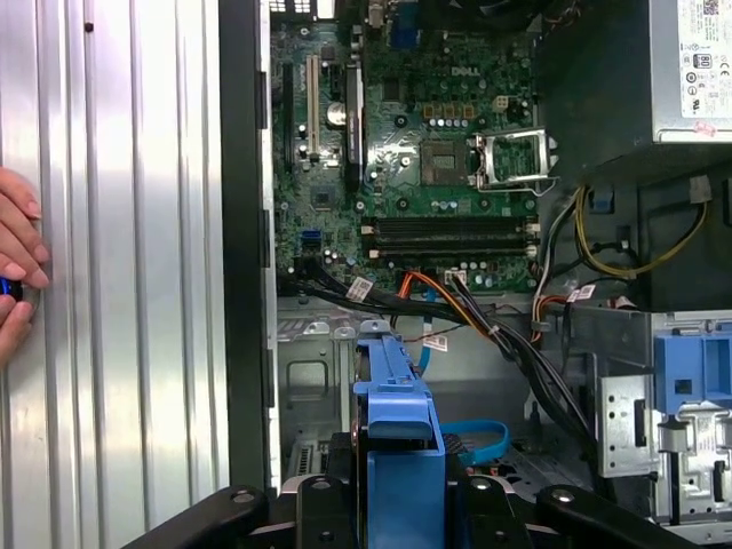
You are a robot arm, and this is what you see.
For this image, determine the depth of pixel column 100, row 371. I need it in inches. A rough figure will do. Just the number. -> 16
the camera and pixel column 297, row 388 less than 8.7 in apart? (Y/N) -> N
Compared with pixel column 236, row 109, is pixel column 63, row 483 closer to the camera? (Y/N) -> N
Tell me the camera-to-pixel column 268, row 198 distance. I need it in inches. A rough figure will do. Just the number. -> 10
